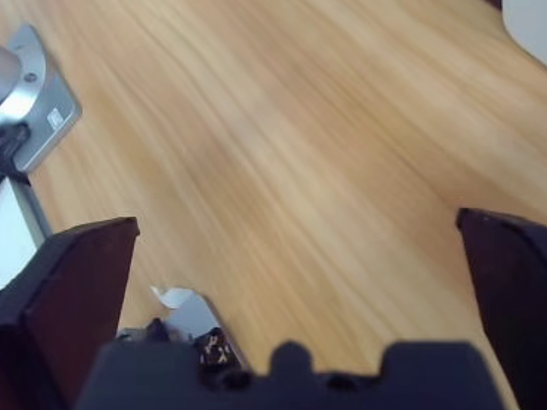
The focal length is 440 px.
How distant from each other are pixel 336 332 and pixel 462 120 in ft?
0.526

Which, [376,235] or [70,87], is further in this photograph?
[70,87]

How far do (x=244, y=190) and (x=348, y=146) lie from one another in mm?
89

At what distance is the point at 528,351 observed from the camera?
0.283 feet

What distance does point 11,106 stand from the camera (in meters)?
0.485

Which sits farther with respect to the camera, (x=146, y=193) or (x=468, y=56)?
(x=146, y=193)

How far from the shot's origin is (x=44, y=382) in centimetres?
7.9

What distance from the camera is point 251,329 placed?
31.2 cm

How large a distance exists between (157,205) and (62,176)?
139mm

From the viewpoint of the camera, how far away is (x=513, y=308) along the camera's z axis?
92 mm

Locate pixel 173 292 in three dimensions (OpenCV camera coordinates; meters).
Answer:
(-0.080, 0.070, 0.349)

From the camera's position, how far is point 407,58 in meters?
0.316

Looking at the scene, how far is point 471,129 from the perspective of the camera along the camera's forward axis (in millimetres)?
280

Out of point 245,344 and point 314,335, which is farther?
point 245,344

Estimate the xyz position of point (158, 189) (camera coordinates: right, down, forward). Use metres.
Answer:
(-0.101, -0.013, 0.393)

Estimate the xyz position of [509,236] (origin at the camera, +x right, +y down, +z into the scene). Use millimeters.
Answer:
(52, 7, 95)

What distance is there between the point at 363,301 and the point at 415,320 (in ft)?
0.114

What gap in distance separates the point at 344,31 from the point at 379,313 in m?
0.216

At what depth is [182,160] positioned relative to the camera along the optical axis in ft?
1.279

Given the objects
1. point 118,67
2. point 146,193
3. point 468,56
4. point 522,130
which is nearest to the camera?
point 522,130

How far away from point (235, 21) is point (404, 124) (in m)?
0.195

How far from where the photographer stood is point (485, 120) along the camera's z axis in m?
0.277

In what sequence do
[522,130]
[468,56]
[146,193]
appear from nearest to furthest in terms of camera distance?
[522,130], [468,56], [146,193]
